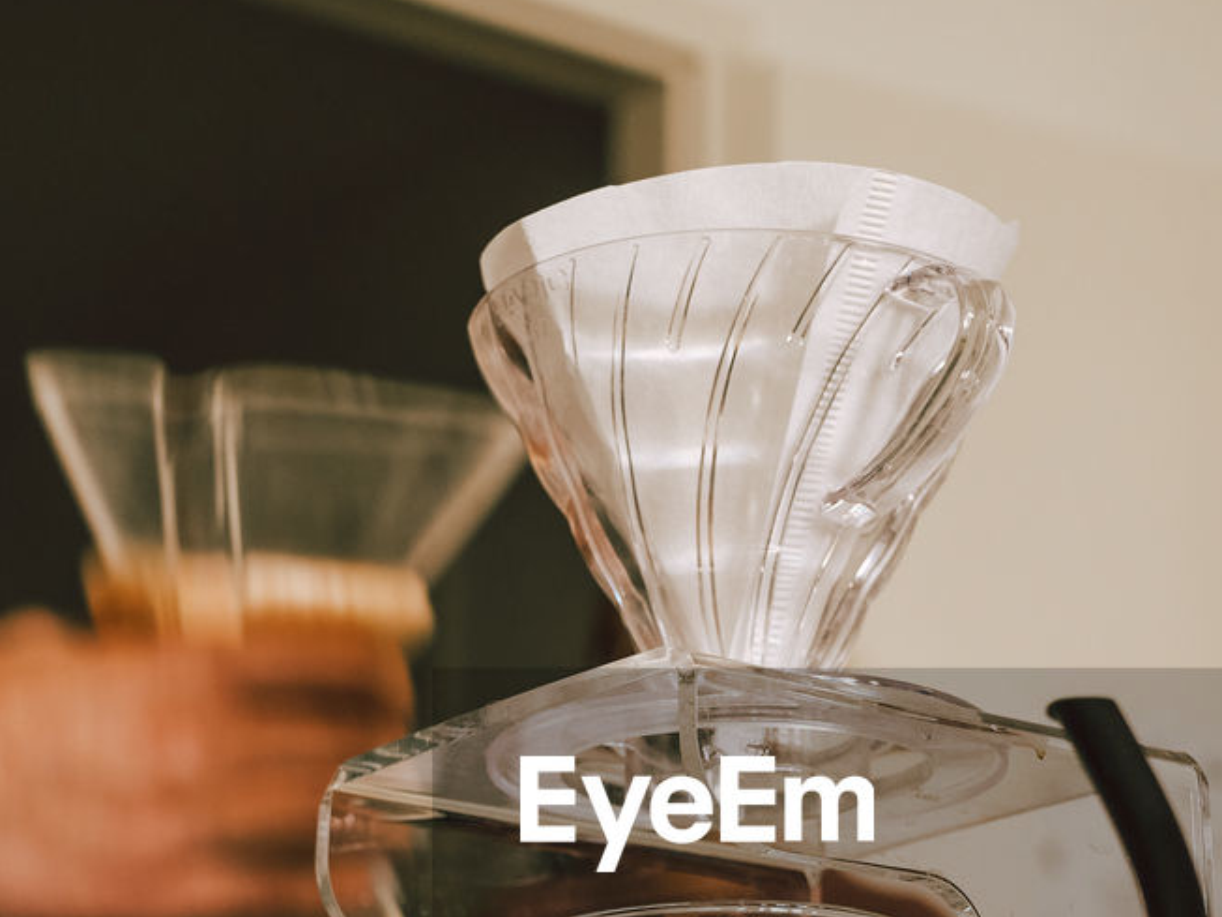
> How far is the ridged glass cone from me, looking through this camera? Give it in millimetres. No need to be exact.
687
